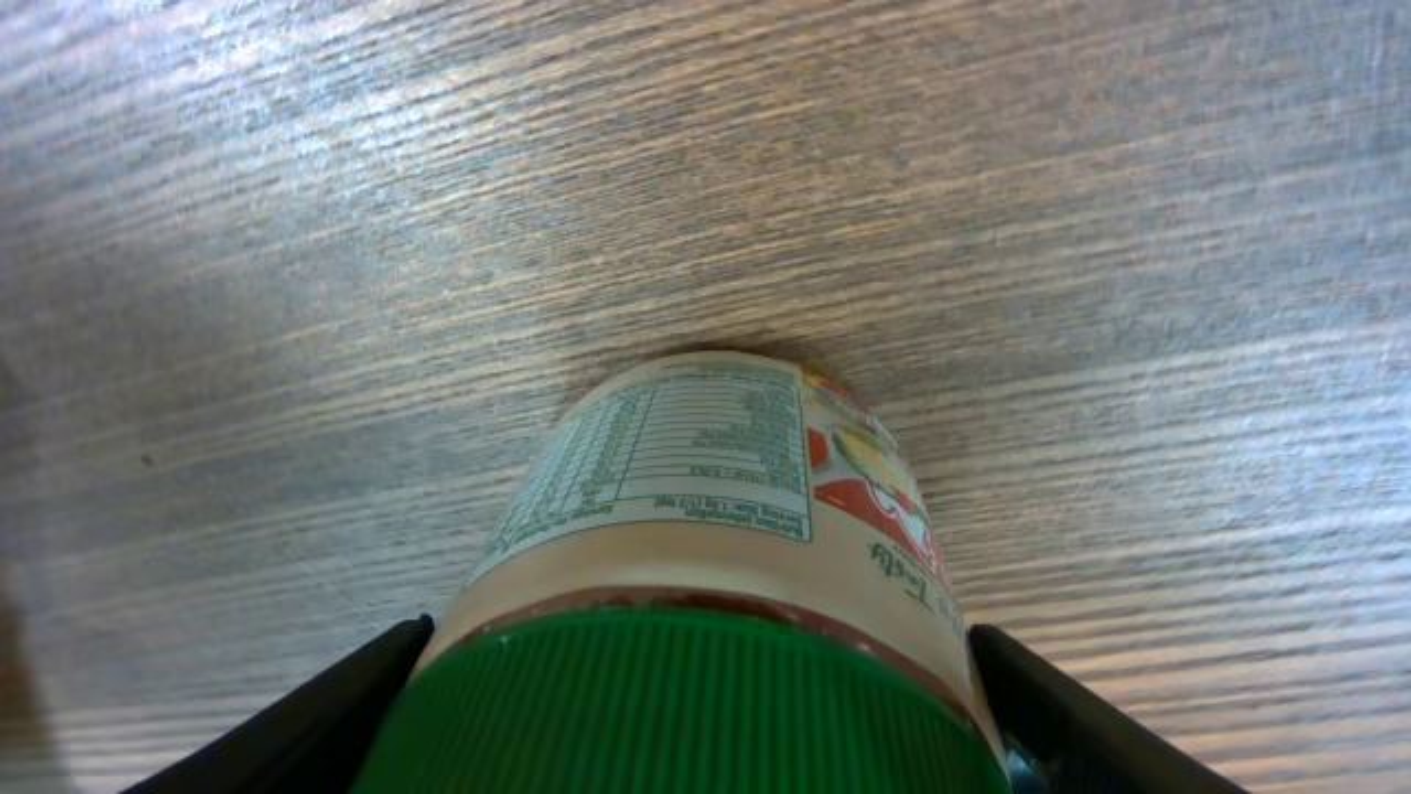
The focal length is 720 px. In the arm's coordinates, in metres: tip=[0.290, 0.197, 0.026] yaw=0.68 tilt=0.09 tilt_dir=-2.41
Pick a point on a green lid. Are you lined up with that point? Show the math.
Green lid: pixel (614, 702)
Going straight down, the gripper lands at: (717, 502)
Error right in the picture ≈ -0.004 m
Error up in the picture ≈ 0.027 m, ignoring height (the point only appears below the landing spot because of the viewpoint)
Picture right, in the arm's axes = (cos(yaw), sin(yaw)) = (cos(0.68), sin(0.68)) = (0.778, 0.629)
Picture up, in the arm's axes = (-sin(yaw), cos(yaw)) = (-0.629, 0.778)
Move = error right × picture right + error up × picture up = -0.004 × (0.778, 0.629) + 0.027 × (-0.629, 0.778) = (-0.020, 0.018) m
Goal = tip + move = (0.290, 0.197) + (-0.020, 0.018) = (0.270, 0.215) m
Distance to move = √((-0.020)² + 0.018²) = 0.027 m
Lined up (within 0.02 m)? 0.027 ≥ 0.02, so no
